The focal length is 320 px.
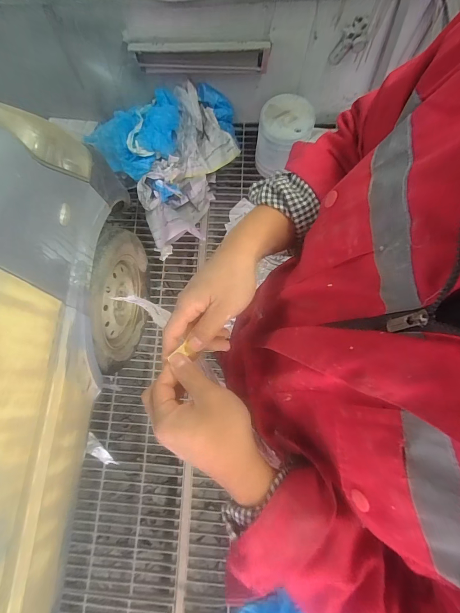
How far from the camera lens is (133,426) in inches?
56.67

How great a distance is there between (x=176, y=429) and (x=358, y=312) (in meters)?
0.190

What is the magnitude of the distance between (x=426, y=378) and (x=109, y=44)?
5.773 ft

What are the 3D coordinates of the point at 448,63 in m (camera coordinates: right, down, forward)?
(0.160, -0.179, 0.239)

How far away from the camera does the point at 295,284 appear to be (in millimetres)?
323

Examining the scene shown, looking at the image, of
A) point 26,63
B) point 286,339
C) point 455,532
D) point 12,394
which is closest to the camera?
point 455,532

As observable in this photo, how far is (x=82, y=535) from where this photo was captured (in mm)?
1315

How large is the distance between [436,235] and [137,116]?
5.471 feet

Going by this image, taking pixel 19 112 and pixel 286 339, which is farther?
pixel 19 112

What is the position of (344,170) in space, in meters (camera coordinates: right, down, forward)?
(0.130, -0.156, 0.368)

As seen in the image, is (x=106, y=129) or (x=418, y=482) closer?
(x=418, y=482)

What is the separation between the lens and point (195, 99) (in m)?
1.574

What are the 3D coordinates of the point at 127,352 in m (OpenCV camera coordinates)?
(-0.447, 0.198, 1.360)

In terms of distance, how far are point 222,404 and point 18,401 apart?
0.537m

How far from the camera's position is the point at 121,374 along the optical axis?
4.781 ft

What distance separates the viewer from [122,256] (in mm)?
1234

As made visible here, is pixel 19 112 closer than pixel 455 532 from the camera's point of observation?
No

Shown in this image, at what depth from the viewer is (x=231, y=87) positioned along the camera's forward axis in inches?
61.02

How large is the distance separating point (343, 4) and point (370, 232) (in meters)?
1.480

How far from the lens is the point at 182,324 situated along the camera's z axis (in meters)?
0.352

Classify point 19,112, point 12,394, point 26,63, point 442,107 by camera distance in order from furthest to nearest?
point 26,63
point 19,112
point 12,394
point 442,107

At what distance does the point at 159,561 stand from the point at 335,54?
2242mm

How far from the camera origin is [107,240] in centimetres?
108.3
